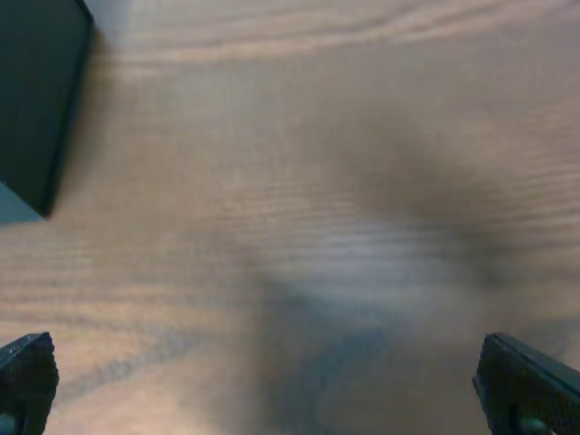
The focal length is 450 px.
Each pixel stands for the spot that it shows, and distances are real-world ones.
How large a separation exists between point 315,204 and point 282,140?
4.8 cm

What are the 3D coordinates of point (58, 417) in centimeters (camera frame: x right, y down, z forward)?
(-10.2, 8.9, 19.0)

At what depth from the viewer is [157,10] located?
335 mm

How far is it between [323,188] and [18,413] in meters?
0.177

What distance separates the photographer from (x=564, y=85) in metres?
0.251

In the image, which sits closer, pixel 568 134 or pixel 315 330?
pixel 315 330

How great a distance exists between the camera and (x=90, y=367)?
20.0 centimetres

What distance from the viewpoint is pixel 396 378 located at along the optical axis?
0.185m

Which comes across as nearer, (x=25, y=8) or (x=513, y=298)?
(x=513, y=298)

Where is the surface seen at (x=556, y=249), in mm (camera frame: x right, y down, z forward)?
(119, 14, 205)

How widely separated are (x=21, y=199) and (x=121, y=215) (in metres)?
0.052

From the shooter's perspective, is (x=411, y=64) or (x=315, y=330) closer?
(x=315, y=330)

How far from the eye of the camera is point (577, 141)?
0.232 meters

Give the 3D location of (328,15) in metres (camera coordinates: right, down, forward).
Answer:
(0.027, -0.140, 0.306)

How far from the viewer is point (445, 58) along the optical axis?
0.272 meters

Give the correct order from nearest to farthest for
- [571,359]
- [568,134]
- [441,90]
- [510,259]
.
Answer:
[571,359], [510,259], [568,134], [441,90]

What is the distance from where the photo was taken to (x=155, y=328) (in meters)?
0.206

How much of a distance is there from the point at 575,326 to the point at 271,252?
132mm

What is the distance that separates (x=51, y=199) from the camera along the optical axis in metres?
0.253

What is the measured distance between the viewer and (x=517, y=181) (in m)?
0.224

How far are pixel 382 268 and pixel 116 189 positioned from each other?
15.4 centimetres

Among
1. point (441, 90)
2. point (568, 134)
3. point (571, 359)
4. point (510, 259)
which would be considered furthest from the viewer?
point (441, 90)

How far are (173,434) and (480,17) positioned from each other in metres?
0.296
